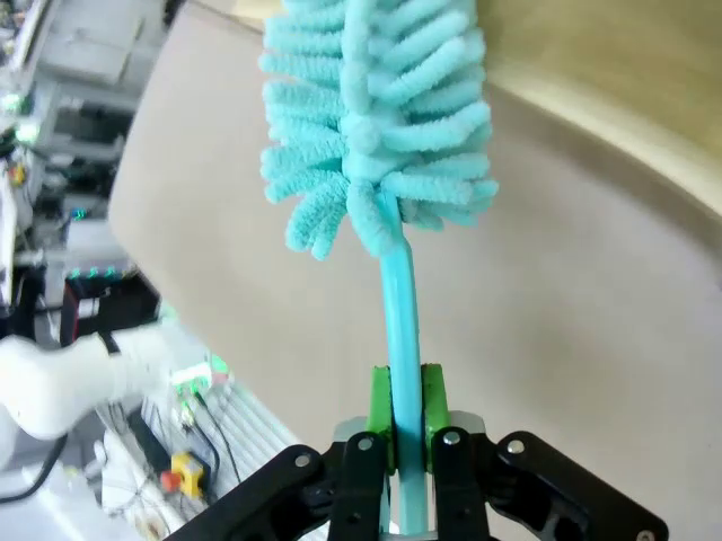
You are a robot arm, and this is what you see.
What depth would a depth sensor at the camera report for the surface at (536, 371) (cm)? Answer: 29.2
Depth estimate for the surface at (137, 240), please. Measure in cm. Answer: 58.0
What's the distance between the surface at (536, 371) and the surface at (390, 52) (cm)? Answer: 26.6
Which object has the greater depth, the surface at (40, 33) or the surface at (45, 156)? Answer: surface at (45, 156)
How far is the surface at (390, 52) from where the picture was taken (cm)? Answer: 10.6
